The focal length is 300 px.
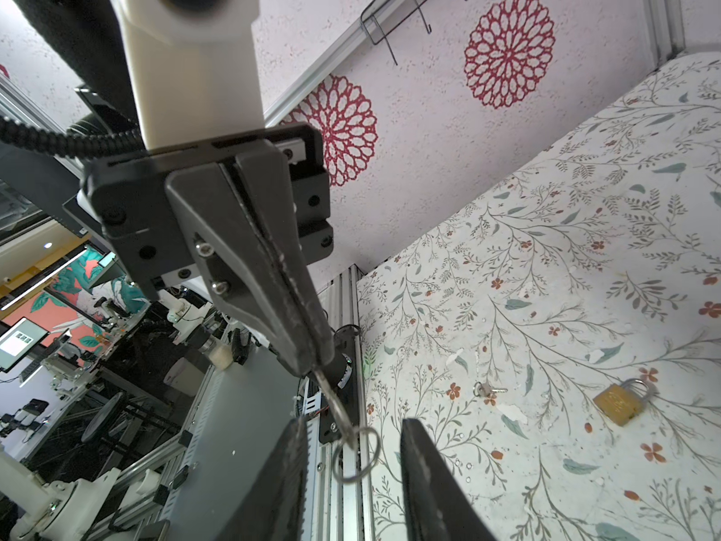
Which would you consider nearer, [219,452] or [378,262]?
[219,452]

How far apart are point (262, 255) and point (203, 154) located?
0.167 feet

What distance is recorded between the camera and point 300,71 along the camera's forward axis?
56.1 cm

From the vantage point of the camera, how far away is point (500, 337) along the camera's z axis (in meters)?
0.390

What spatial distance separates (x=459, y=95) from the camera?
606 mm

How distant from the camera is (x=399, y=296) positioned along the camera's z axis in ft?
1.891

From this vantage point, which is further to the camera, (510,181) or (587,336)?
(510,181)

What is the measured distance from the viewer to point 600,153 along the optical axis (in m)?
0.490

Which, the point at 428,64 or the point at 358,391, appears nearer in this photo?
the point at 358,391

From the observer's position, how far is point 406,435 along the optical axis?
0.282 feet

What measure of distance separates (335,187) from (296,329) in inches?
24.43

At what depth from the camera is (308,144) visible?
0.151 metres

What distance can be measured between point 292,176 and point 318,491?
0.403 m

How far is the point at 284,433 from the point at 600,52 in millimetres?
822

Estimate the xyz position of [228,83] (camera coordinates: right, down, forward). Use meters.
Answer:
(-0.052, -0.068, 0.115)

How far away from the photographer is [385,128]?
0.627 metres

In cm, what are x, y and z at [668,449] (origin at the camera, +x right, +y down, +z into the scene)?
(23.8, 12.9, 24.1)

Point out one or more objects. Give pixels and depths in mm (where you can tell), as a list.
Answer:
- brass padlock (620, 402): 268 mm
- small silver key (333, 398)
